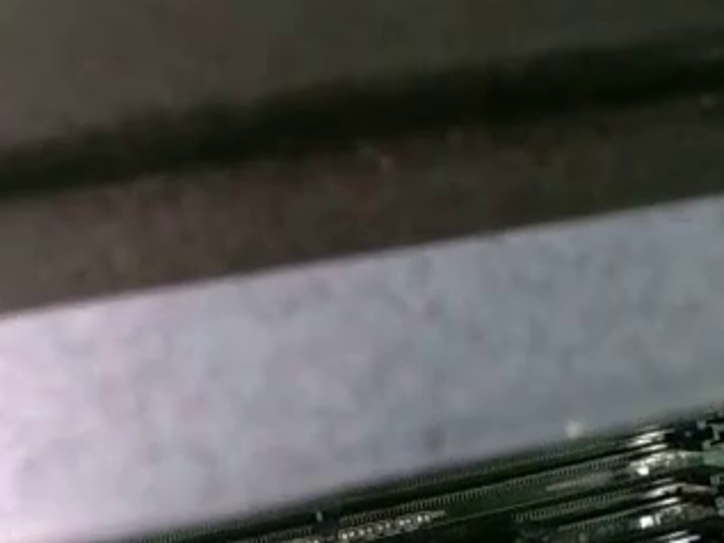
> Tell me the depth offset from the point at column 140, row 10 to the point at column 505, row 541.
about 0.146 meters
> Tell me how far into the scene the case wall seen at column 451, row 128 sits, measured from the camera.
about 0.028 meters
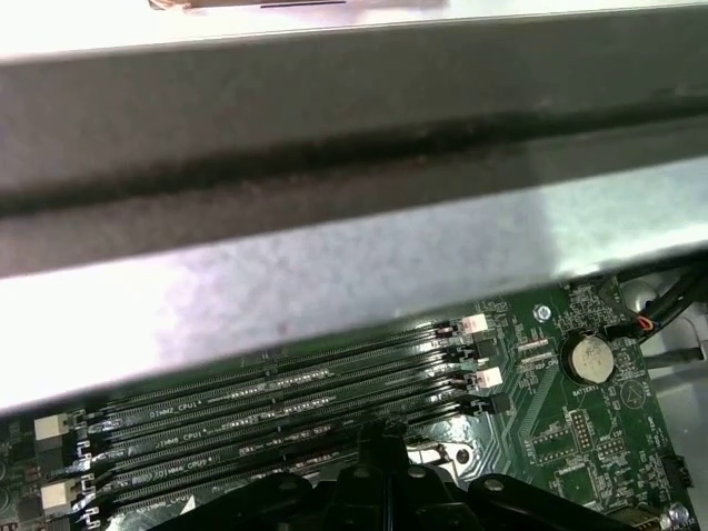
> Tell me the depth offset from the case wall seen at column 331, row 164 to the point at column 100, row 33.
about 0.177 meters
> Tell me how far into the scene the point at column 468, row 81 sits, measured from the camera.
about 0.029 meters
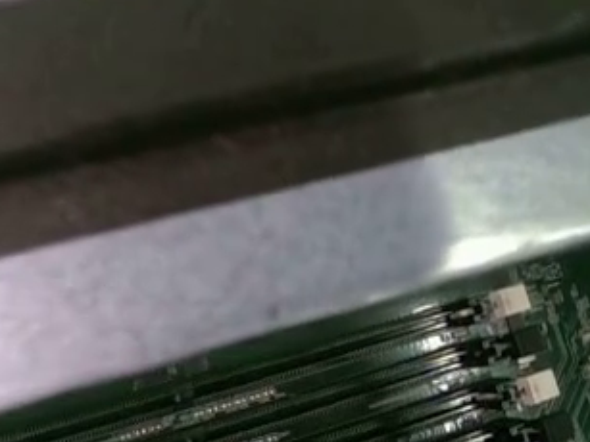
> Tell me how far into the scene the case wall seen at column 266, row 60 sits, measured from the camera.
about 0.037 meters
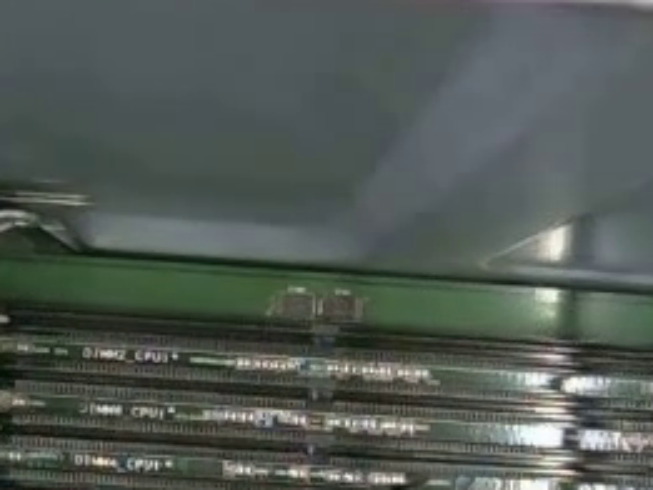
> Tell me how far into the scene the point at column 73, row 418 sits, measured from the camera.
about 0.182 meters
